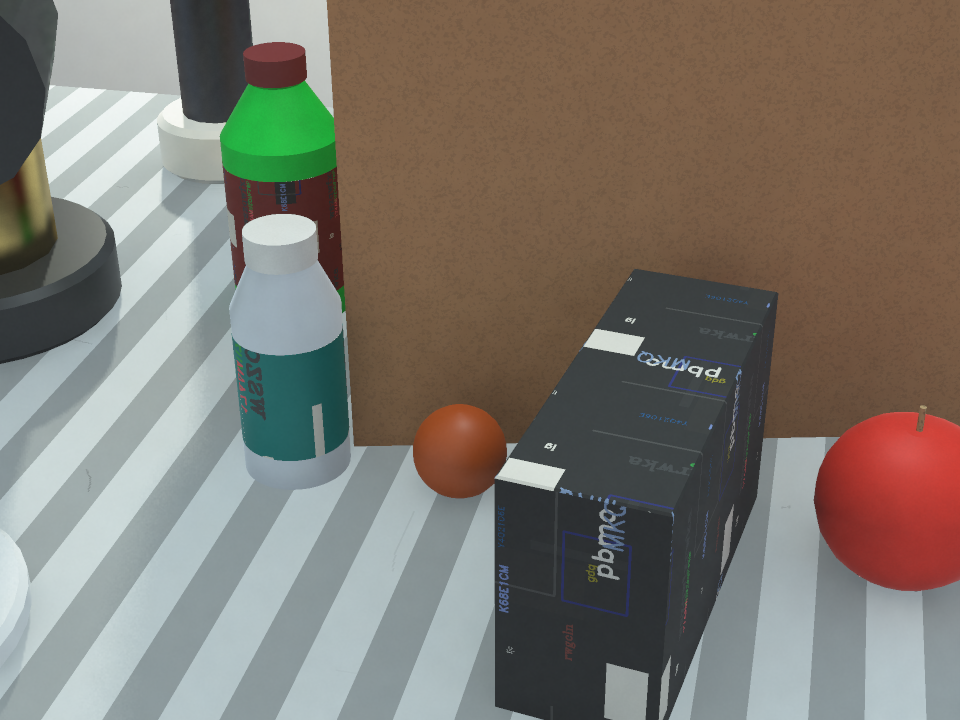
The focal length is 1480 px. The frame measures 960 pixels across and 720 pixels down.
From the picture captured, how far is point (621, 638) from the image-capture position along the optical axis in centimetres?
48.5

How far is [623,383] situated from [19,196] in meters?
0.36

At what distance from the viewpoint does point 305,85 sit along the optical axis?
725 mm

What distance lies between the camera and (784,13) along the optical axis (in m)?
0.57

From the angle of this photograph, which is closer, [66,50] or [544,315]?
[544,315]

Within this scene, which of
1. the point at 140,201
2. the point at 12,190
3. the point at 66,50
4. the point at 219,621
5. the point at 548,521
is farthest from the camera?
the point at 66,50

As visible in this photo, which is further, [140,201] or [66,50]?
[66,50]

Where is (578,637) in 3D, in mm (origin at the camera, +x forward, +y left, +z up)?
(491, -33, -92)

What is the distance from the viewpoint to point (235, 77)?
90.6 cm

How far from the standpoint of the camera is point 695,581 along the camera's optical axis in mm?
516

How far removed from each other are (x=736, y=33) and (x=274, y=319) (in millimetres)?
214

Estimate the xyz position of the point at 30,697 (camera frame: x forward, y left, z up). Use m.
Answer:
(0.529, 0.160, -0.120)

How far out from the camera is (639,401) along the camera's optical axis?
0.51 metres

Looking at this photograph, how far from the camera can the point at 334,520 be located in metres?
0.62

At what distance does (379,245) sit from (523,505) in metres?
0.18

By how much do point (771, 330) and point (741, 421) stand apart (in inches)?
1.94

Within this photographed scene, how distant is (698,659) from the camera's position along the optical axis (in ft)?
1.78

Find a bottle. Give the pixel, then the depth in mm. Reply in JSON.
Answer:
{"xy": [289, 358], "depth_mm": 605}
